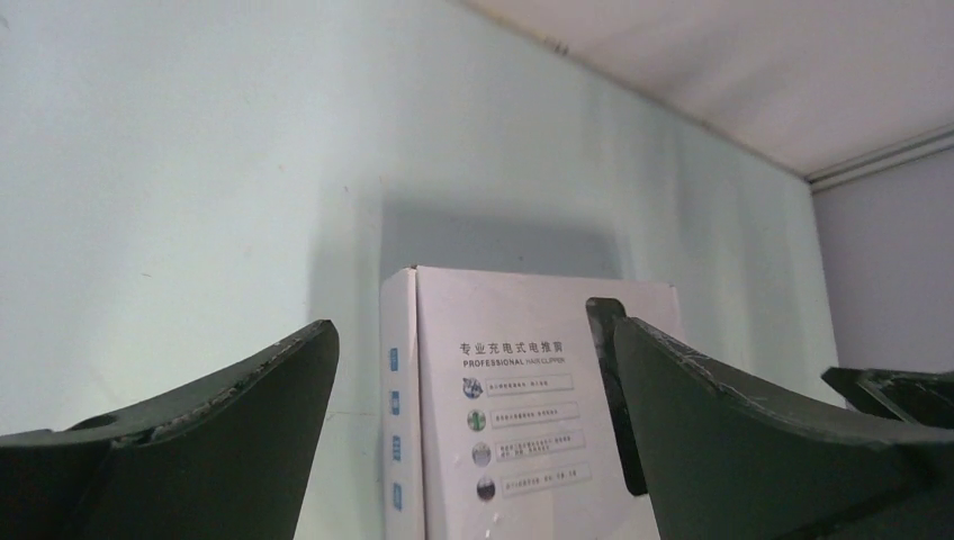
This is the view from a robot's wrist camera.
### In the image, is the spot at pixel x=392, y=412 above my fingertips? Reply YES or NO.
NO.

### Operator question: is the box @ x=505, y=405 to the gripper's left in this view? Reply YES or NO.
NO

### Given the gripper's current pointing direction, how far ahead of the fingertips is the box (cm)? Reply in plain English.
It's 5.3cm.

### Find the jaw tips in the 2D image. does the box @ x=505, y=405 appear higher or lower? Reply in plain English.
In the 2D image, the box @ x=505, y=405 appears lower than the jaw tips.

